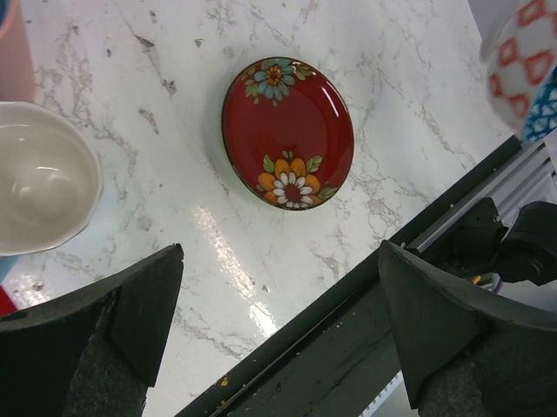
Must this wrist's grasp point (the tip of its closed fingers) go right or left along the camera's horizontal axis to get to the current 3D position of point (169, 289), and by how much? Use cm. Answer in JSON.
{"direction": "left", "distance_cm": 4.3}

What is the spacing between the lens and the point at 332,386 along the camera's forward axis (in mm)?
383

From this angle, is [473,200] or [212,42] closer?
[212,42]

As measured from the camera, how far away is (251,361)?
35.1 centimetres

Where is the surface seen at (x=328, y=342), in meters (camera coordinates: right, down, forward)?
(0.051, 0.152, 0.387)

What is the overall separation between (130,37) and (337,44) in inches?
9.36

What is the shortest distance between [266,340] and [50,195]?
24.3 centimetres

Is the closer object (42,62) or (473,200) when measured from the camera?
(42,62)

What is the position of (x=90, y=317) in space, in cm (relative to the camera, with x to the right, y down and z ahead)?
(-4.5, 2.5, 7.9)

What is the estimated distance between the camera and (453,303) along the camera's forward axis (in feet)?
0.28

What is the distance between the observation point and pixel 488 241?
0.43 m

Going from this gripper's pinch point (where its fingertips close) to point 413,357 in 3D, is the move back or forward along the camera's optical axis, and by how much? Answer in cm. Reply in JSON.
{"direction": "back", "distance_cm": 3.9}

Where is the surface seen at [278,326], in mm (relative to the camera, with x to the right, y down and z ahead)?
(-6, 124, 362)

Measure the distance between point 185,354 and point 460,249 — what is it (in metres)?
0.38

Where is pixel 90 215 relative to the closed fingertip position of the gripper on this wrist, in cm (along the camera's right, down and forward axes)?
(-10.9, -1.5, 4.4)

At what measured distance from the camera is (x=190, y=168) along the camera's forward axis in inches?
12.97

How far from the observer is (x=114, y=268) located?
0.29 m

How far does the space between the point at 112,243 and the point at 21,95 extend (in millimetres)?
130

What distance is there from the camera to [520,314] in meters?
0.07

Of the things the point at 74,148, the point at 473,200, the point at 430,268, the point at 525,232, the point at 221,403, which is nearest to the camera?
the point at 430,268

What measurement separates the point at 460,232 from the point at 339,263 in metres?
0.20

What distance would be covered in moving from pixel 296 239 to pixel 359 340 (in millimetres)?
148

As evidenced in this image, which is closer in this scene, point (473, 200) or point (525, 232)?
point (525, 232)

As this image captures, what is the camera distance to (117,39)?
30.6 centimetres

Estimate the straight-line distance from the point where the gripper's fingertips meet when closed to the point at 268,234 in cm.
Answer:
21.5

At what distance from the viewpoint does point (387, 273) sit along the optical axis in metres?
0.14

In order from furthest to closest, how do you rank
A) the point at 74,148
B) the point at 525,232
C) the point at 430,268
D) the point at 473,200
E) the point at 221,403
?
the point at 473,200, the point at 525,232, the point at 221,403, the point at 74,148, the point at 430,268
